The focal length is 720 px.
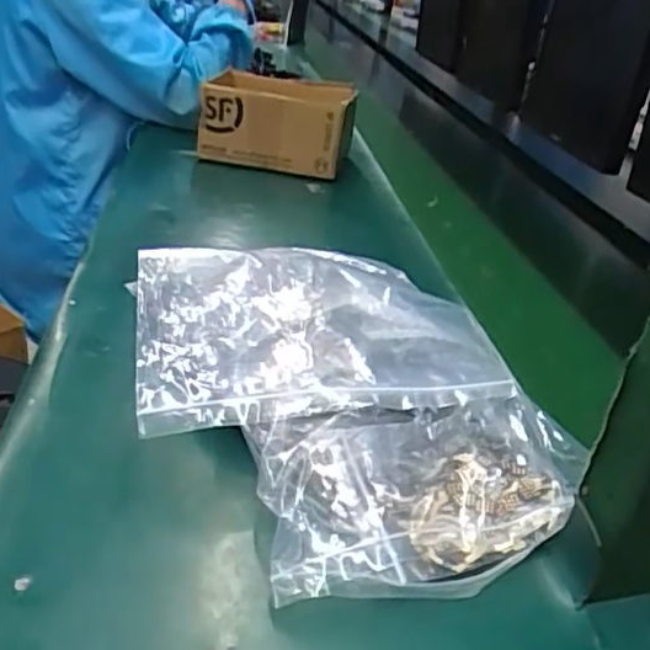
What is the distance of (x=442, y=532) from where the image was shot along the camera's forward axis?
38.7 cm

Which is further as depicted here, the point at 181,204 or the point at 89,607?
the point at 181,204

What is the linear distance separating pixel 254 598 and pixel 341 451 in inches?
3.85

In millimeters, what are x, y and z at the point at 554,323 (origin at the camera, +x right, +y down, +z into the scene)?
(199, -2, 620)

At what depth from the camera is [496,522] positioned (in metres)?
0.393

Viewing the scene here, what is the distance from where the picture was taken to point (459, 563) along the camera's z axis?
0.377 meters

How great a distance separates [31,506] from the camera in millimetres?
385

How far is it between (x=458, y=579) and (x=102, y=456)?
0.715 ft

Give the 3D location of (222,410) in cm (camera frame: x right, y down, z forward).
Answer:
(-5.8, 4.9, 40.7)

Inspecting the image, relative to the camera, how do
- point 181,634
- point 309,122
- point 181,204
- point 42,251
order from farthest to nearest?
point 42,251 > point 309,122 > point 181,204 > point 181,634

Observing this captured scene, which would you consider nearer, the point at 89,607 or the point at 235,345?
the point at 89,607

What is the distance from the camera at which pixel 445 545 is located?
38.3 centimetres

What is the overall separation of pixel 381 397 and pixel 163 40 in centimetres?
88.6

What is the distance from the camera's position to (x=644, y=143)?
3.321ft

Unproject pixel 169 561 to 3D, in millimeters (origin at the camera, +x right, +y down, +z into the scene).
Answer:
(-80, 122, 367)

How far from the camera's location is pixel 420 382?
0.426m

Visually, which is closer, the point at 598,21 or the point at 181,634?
the point at 181,634

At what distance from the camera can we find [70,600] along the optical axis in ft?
1.115

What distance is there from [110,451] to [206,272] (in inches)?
5.00

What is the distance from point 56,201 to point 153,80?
31.8cm

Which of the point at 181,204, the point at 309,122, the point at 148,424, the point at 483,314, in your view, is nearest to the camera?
the point at 148,424

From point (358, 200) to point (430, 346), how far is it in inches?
18.14

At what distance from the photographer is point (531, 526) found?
39.1cm
